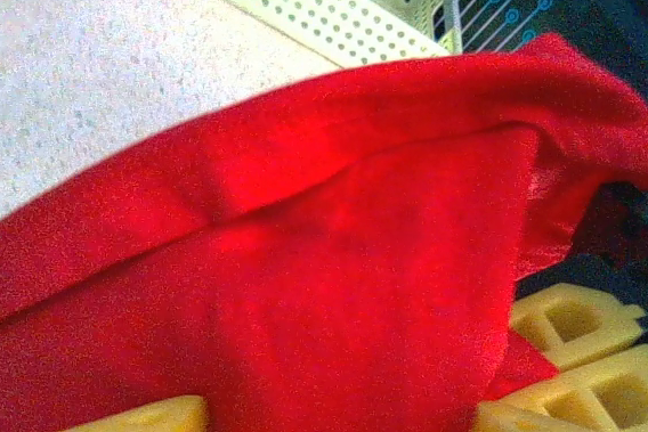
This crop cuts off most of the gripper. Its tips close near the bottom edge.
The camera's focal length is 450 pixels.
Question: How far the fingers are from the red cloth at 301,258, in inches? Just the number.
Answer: 1.5

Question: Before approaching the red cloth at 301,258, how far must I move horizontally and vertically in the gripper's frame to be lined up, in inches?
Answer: 0.3 left and 1.0 up

